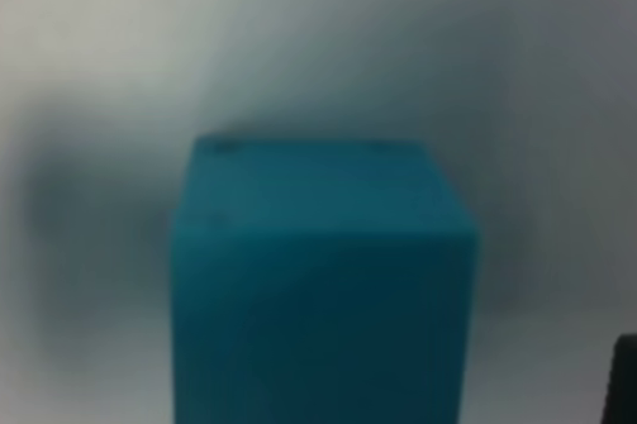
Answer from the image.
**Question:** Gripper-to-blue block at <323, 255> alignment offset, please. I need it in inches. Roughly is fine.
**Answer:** 0 in to the right, 1 in up

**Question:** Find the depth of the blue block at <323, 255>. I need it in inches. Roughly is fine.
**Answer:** 4 in

